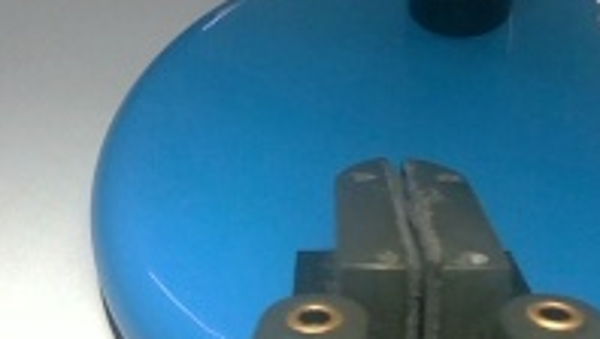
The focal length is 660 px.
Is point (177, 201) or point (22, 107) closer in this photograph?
point (177, 201)

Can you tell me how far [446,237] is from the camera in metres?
0.084

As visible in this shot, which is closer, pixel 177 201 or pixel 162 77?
pixel 177 201

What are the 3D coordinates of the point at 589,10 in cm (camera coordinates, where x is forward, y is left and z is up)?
(15.5, -6.9, 3.8)

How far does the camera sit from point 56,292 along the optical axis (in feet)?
0.485

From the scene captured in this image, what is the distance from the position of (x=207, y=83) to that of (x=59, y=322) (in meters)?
0.061

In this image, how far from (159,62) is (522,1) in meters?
0.088

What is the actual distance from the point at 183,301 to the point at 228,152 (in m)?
0.033

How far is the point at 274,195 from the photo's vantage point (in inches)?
5.07

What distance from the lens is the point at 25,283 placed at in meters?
0.150

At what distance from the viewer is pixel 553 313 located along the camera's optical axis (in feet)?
0.236

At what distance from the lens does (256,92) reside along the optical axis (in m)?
0.147

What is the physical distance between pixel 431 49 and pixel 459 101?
17 mm

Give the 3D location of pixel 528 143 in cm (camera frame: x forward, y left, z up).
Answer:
(13.1, -4.6, 0.5)

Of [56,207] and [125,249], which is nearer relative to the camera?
[125,249]

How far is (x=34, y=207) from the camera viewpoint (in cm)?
16.4

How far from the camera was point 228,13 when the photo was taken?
166mm

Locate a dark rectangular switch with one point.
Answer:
[307, 273]
